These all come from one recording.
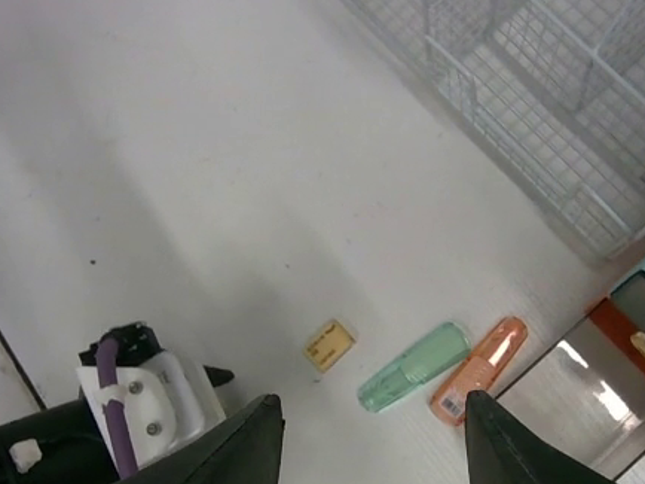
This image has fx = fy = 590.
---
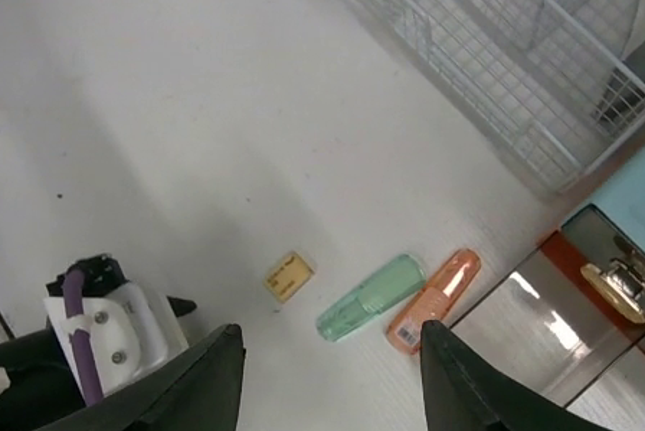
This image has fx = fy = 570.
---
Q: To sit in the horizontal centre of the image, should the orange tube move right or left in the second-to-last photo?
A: left
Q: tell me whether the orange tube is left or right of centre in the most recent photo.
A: right
